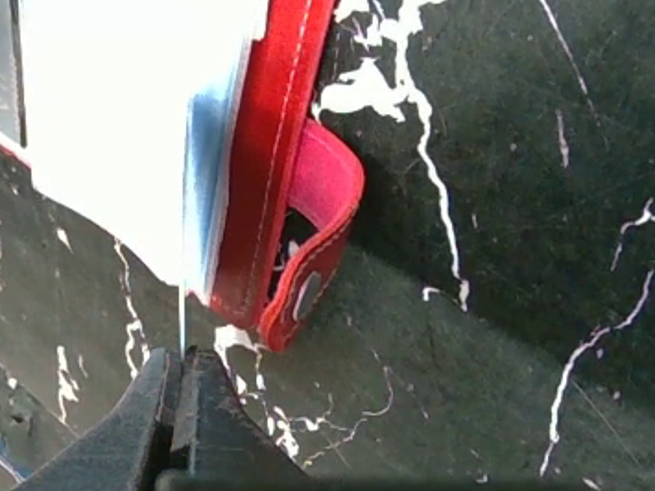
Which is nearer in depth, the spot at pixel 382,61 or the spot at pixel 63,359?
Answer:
Comparing how far the spot at pixel 382,61 and the spot at pixel 63,359 are from the camera, the nearer is the spot at pixel 382,61.
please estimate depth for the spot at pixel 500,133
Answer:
Measured from the camera, the spot at pixel 500,133 is 5.7 inches away.
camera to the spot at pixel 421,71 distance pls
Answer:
From where the picture was taken, the spot at pixel 421,71 is about 5.9 inches away.
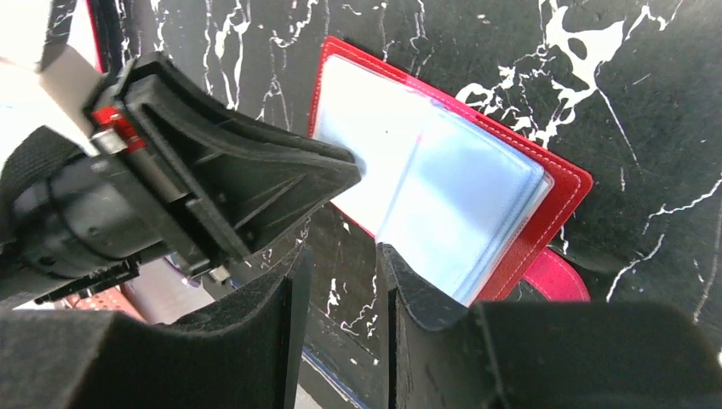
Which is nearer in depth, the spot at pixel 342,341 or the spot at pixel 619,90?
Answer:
Comparing how far the spot at pixel 342,341 and the spot at pixel 619,90 are from the camera, the nearer is the spot at pixel 619,90.
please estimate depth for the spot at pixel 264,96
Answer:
Measured from the camera, the spot at pixel 264,96 is 10.9 inches away.
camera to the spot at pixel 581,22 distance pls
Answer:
From where the picture was taken, the spot at pixel 581,22 is about 5.5 inches away.
